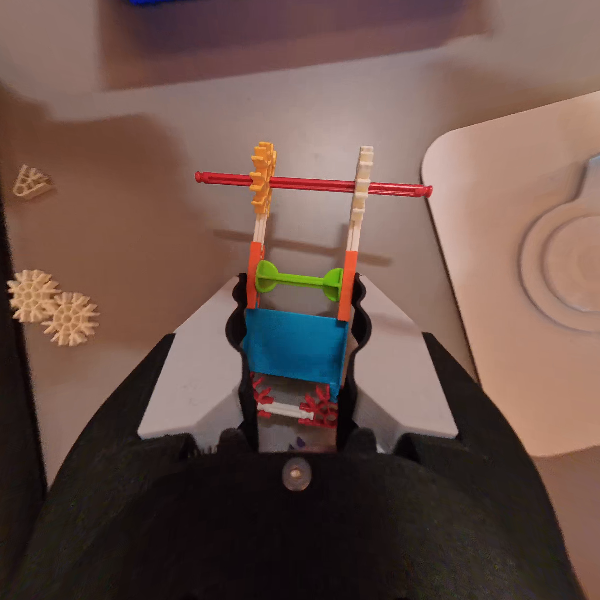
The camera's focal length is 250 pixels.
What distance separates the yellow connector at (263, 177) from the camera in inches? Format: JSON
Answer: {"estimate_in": 5.1}
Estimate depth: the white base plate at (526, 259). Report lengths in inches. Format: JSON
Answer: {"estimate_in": 6.5}
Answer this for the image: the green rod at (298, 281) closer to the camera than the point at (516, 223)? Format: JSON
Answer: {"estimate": true}
